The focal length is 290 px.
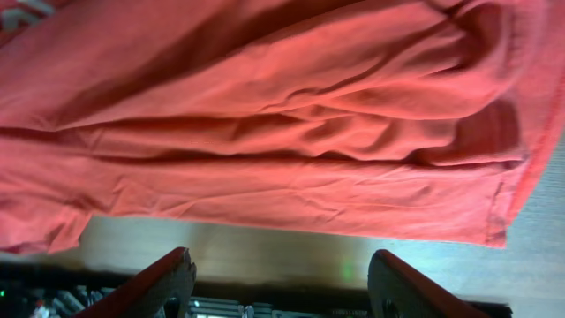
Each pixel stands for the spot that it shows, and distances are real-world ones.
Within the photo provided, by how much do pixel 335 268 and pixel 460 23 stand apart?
0.917 feet

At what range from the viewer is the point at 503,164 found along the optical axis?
22.3 cm

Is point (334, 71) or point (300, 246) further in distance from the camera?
point (300, 246)

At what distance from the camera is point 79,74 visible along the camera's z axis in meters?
0.214

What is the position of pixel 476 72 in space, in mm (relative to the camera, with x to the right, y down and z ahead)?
(125, -54, 181)

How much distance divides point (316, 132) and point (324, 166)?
33 millimetres

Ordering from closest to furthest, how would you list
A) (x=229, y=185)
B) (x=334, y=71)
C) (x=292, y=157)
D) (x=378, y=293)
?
(x=378, y=293)
(x=334, y=71)
(x=292, y=157)
(x=229, y=185)

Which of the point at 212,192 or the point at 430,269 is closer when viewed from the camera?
the point at 212,192

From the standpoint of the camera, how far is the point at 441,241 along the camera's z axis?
29.3 cm

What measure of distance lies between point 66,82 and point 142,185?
4.35 inches

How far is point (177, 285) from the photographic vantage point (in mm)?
82

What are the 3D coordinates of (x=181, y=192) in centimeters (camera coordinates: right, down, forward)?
(-9.8, 3.4, 28.3)

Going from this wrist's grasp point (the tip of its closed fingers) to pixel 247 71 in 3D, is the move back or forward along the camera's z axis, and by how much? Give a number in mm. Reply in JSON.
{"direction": "forward", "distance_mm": 106}

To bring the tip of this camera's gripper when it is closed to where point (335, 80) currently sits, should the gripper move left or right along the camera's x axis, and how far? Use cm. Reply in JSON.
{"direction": "right", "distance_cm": 3.8}

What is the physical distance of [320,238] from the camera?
31.1 cm

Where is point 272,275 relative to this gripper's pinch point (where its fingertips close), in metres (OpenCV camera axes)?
(-0.010, 0.116, 0.273)

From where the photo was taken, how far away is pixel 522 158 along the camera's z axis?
22.0 centimetres

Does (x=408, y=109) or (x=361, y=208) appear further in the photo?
(x=361, y=208)

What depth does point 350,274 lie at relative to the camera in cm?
34.7

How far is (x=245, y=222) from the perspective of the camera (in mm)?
300

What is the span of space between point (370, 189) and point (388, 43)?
128mm

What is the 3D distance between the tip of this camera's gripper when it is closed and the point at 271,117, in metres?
0.145

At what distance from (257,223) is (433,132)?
0.607 ft

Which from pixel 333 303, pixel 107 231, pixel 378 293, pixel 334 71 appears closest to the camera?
pixel 378 293

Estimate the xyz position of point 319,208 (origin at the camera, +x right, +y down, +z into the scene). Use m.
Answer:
(0.038, 0.049, 0.280)

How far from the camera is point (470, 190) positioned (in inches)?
9.62

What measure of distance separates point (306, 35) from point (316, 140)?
83 mm
